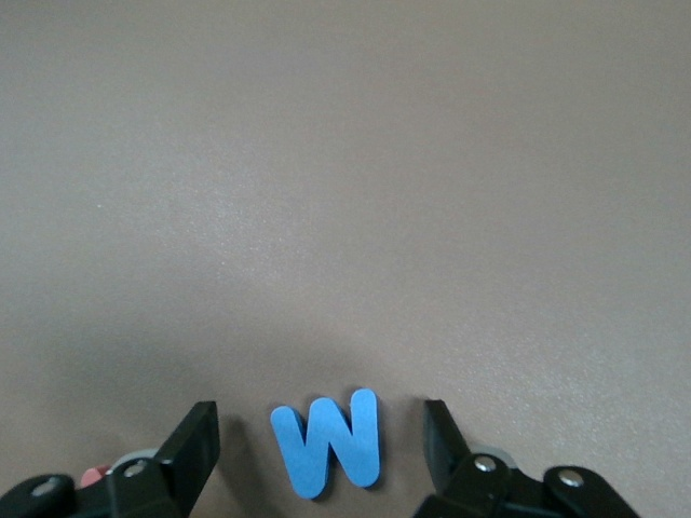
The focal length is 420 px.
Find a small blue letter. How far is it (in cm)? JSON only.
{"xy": [356, 448], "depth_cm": 14.5}
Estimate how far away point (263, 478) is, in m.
0.152
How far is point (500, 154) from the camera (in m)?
0.180
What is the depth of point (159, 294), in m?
0.176
